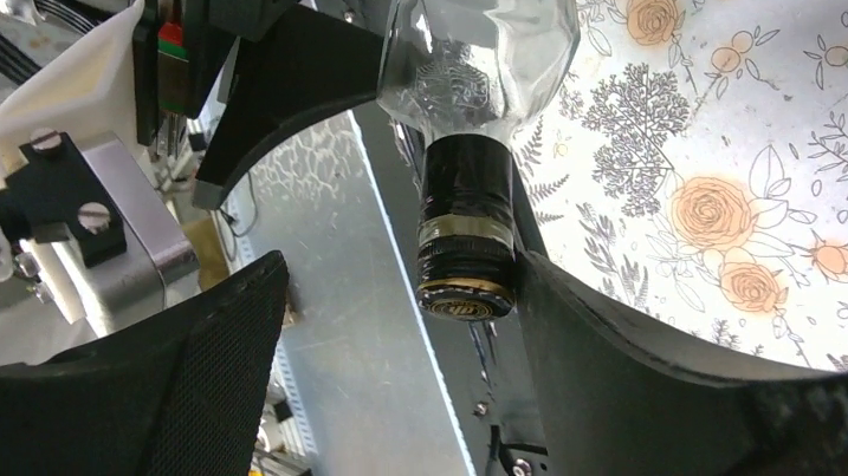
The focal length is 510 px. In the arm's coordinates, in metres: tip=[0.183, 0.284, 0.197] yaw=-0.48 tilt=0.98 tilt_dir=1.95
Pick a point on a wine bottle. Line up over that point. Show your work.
Wine bottle: at (481, 38)
Going straight down, the gripper lands at: (420, 254)
Error right in the picture ≈ -0.011 m, ignoring height (the point only appears right of the landing spot because of the viewpoint)
Error up in the picture ≈ 0.062 m
Picture right, in the arm's axes = (cos(yaw), sin(yaw)) = (cos(-0.48), sin(-0.48)) = (0.887, -0.462)
Picture up, in the arm's axes = (-sin(yaw), cos(yaw)) = (0.462, 0.887)
Move = error right × picture right + error up × picture up = -0.011 × (0.887, -0.462) + 0.062 × (0.462, 0.887) = (0.019, 0.060) m
Target = tip + move = (0.183, 0.284) + (0.019, 0.060) = (0.202, 0.344) m
Distance to move = √(0.019² + 0.060²) = 0.063 m
Lined up before the move (within 0.02 m)? 0.063 ≥ 0.02, so no
